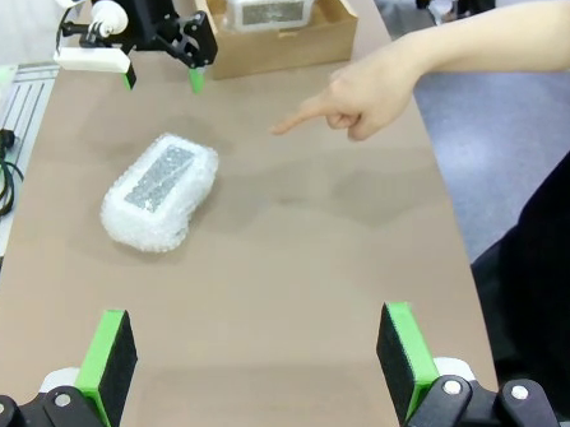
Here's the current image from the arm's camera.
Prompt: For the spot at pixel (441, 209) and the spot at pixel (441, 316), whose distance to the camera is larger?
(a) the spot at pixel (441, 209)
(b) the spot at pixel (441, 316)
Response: (a) the spot at pixel (441, 209)

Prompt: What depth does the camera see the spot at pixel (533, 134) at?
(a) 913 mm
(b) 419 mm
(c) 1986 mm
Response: (c) 1986 mm

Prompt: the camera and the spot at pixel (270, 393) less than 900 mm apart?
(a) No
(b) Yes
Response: (b) Yes

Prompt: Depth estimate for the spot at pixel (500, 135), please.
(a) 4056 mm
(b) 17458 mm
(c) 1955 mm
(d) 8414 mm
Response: (c) 1955 mm

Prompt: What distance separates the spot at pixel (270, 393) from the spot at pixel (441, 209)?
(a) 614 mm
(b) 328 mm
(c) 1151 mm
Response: (b) 328 mm

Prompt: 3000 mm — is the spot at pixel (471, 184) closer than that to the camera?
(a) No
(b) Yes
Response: (b) Yes

